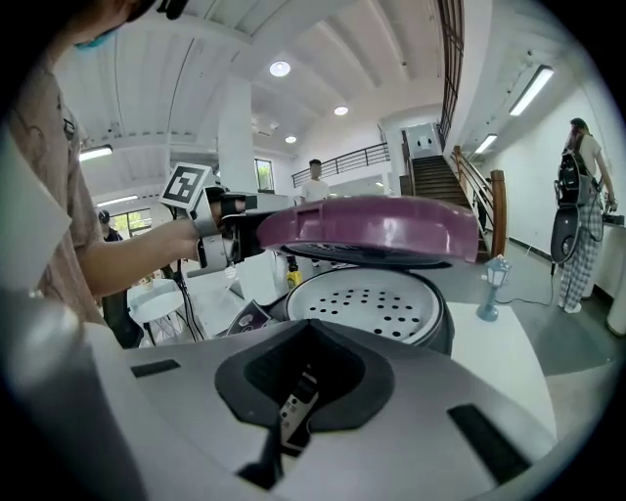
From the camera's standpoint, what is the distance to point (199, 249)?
6.86 inches

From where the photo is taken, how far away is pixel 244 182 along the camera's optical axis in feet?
3.700

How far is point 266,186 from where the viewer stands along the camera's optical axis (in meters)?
7.294

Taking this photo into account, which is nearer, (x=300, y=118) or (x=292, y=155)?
(x=300, y=118)

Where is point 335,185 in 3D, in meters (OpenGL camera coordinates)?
(1.148, 3.083, -6.877)

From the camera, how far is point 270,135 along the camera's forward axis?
5830 mm

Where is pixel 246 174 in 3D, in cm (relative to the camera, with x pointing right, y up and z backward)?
(-56.2, 63.2, -113.2)

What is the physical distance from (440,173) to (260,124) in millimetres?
6862

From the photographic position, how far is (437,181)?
10.043ft

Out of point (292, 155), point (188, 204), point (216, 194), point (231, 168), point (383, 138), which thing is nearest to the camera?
point (188, 204)

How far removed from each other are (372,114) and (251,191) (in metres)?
7.248

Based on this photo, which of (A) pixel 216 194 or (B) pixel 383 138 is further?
(B) pixel 383 138

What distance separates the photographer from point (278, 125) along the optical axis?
18.105 feet

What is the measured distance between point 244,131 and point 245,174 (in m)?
0.425

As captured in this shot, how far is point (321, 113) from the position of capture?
5605 mm

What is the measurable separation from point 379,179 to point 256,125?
5.754 metres

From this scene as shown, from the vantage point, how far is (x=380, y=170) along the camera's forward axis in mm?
5480
